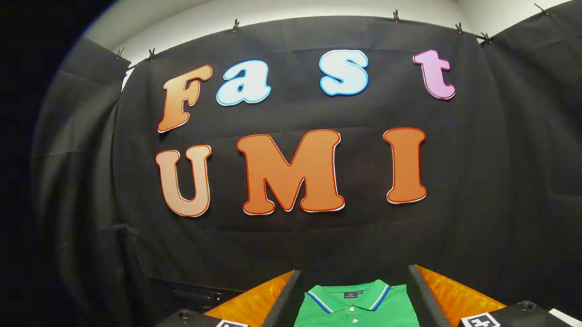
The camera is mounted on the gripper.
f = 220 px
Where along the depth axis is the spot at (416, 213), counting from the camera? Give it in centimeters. 74.7 centimeters
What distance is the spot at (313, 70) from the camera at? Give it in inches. 35.0 inches
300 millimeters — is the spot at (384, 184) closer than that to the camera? no
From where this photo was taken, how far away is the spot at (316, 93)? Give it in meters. 0.867 meters
